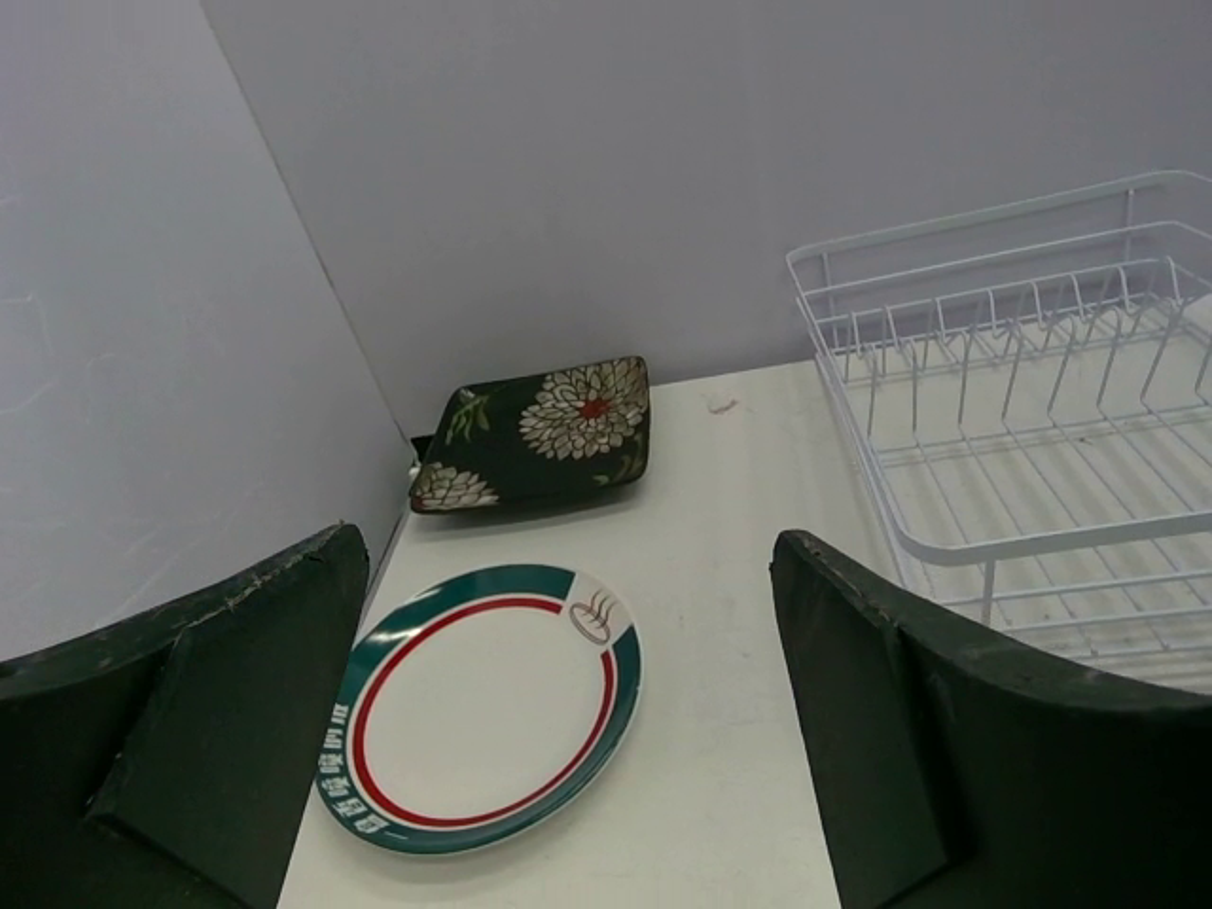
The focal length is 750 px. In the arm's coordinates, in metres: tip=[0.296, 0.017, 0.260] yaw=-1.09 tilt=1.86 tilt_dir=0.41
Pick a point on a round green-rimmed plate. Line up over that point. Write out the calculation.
Round green-rimmed plate: at (485, 699)
Going straight down, the gripper lands: below the image
Error right in the image: about -0.117 m
Error up in the image: about 0.173 m
Image right, in the arm's axes = (cos(yaw), sin(yaw)) = (cos(-1.09), sin(-1.09)) = (0.462, -0.887)
Image up, in the arm's axes = (-sin(yaw), cos(yaw)) = (0.887, 0.462)
Move = error right * image right + error up * image up = -0.117 * (0.462, -0.887) + 0.173 * (0.887, 0.462) = (0.099, 0.184) m
Goal = tip + move = (0.296, 0.017) + (0.099, 0.184) = (0.395, 0.201) m
Distance to move = sqrt(0.099^2 + 0.184^2) = 0.209 m
Already lined up (within 0.02 m)? 0.209 >= 0.02, so no
